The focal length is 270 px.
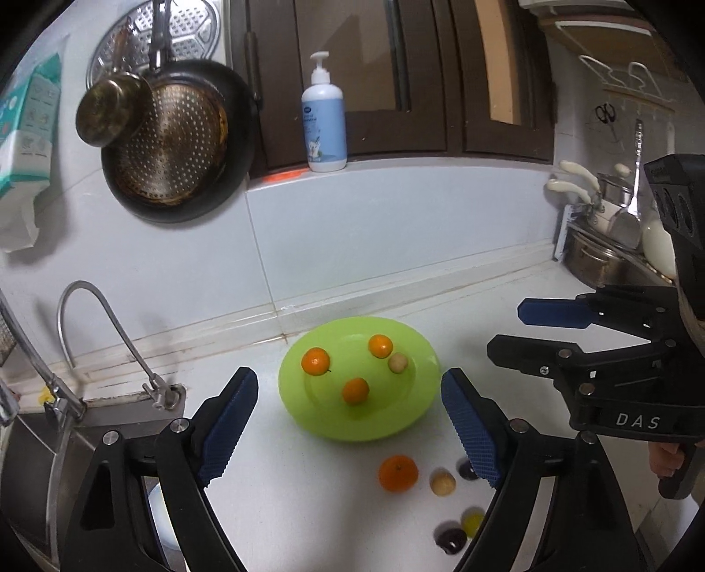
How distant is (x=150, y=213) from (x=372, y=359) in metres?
0.368

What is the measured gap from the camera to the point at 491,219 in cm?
47.1

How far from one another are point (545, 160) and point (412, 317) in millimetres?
571

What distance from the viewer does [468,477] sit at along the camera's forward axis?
0.222 metres

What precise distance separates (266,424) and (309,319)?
19.2 cm

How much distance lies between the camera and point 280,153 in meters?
0.365

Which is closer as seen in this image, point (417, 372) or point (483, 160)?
point (417, 372)

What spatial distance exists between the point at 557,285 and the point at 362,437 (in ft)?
1.801

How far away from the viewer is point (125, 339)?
272 mm

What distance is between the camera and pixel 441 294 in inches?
19.91

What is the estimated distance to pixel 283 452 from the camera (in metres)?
0.275

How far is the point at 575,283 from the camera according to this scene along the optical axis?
1.611ft

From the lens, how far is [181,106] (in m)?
0.200

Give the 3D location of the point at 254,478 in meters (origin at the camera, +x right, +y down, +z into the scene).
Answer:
(-0.107, 0.206, 0.245)

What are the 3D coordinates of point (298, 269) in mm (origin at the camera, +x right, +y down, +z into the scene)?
(-77, -44, 409)

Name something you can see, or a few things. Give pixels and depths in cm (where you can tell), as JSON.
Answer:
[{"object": "small brass pot", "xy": [110, 115]}, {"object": "black frying pan", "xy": [176, 141], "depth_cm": 22.2}, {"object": "small longan", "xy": [398, 363], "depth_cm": 34.7}, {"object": "green plate", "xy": [414, 409], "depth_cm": 29.4}]

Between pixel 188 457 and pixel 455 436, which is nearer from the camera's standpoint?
pixel 188 457

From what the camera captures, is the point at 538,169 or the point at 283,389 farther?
the point at 538,169
